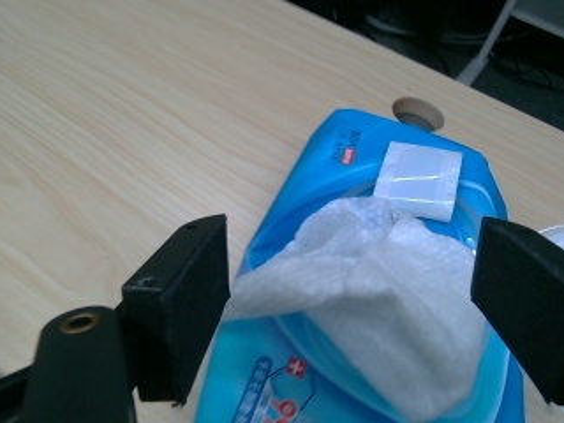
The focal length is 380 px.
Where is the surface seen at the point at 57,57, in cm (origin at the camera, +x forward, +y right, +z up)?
(33.9, -18.9, 13.1)

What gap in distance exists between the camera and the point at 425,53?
153.5cm

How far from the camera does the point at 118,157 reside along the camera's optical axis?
0.276m

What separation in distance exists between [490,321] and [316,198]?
0.109 metres

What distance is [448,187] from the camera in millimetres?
173

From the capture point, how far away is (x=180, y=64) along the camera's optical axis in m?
0.351

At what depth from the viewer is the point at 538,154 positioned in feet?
1.041

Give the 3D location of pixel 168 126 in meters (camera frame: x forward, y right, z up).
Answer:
(0.299, -0.085, 0.065)

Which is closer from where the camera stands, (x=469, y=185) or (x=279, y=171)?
(x=469, y=185)

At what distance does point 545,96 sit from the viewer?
146.1 cm

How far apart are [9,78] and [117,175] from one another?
0.459 feet

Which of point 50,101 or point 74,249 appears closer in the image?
point 74,249

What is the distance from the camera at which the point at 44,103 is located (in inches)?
11.94

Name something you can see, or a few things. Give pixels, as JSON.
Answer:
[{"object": "white wipe", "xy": [372, 282]}]

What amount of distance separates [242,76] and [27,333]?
0.824ft

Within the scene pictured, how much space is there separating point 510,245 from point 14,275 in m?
0.239

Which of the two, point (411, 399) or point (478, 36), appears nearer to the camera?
point (411, 399)

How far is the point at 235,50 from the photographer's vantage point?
0.373 metres
